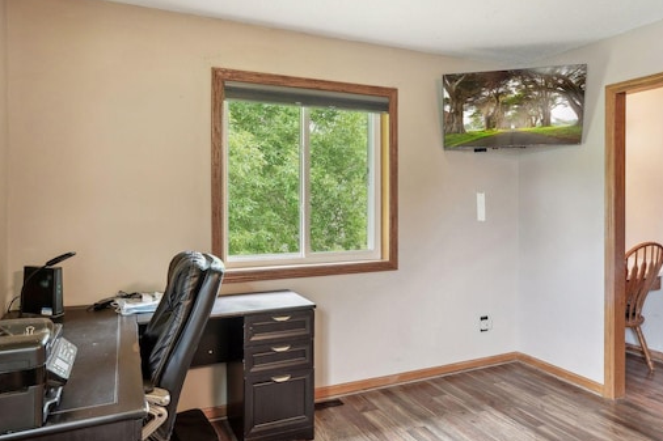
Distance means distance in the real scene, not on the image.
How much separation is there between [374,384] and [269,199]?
5.04 ft

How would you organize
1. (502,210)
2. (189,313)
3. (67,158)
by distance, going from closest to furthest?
(189,313), (67,158), (502,210)

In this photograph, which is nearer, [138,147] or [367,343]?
[138,147]

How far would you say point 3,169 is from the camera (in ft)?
7.98

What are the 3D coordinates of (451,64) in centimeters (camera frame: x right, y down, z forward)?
(95, -124, 364)

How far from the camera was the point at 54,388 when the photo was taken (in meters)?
1.33

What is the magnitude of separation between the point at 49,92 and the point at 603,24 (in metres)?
3.34

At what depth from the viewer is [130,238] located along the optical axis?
2.77 m

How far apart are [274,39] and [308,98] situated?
44 centimetres

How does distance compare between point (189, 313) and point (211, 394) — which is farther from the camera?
point (211, 394)

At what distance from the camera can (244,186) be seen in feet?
10.3

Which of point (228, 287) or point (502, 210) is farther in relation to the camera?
point (502, 210)

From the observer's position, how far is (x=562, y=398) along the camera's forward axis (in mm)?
3214

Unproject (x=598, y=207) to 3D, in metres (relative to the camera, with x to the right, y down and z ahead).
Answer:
(1.89, -0.09, 3.25)

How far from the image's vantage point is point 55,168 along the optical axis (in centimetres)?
260

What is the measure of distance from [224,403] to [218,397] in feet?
0.21

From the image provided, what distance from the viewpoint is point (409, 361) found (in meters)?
3.57

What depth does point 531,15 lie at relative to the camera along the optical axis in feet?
9.13

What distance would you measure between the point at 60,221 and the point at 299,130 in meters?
1.55

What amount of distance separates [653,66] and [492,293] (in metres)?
2.01

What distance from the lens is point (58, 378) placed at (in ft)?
4.40

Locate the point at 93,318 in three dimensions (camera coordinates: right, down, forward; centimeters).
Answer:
(-117, 48, 237)

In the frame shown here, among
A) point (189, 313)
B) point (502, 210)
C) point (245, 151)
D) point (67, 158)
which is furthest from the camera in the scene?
point (502, 210)
